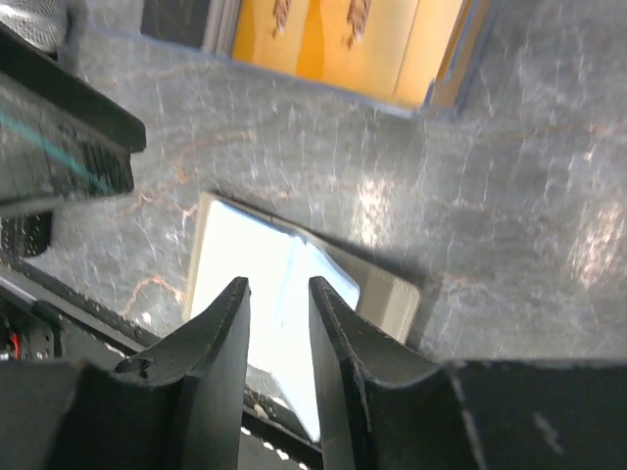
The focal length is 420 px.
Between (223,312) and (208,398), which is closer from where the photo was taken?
(208,398)

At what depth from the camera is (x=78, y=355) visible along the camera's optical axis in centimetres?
39.3

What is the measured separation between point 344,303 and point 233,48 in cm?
19.8

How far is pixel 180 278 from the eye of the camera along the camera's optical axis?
31.4 centimetres

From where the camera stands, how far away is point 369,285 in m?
0.226

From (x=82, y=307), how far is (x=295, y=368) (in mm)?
237

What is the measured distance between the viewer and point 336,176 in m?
0.241

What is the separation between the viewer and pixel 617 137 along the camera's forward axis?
181 millimetres

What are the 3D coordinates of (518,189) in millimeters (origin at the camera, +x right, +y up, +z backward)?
(94, 21, -200)

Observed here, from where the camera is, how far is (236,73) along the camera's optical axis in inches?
10.31

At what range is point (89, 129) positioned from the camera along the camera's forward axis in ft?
0.360

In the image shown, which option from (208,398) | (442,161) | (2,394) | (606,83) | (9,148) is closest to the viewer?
(2,394)

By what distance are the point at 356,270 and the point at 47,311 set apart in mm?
341

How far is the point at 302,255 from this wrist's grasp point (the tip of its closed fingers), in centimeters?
10.0

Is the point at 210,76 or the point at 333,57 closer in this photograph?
the point at 333,57

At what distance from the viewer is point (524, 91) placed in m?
0.193

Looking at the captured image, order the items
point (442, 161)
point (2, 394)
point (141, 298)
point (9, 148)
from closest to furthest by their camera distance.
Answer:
point (2, 394) < point (9, 148) < point (442, 161) < point (141, 298)

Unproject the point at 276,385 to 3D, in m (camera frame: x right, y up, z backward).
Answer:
(-0.026, -0.103, -0.287)

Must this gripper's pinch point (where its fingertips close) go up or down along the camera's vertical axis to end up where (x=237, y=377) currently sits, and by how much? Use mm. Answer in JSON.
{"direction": "down", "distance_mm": 17}

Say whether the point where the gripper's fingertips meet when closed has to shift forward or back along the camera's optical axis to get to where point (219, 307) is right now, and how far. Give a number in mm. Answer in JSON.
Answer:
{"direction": "back", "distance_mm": 40}

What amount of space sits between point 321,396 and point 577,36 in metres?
0.179

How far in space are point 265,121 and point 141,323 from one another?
0.204 meters

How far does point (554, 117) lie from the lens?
18.9cm

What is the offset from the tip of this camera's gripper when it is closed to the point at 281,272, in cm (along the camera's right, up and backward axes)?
(-0.8, -0.5, -10.7)

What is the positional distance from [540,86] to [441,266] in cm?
9.3

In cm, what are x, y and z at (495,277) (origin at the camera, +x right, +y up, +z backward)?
(8.7, -2.1, -21.1)

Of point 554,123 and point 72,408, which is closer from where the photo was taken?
point 72,408
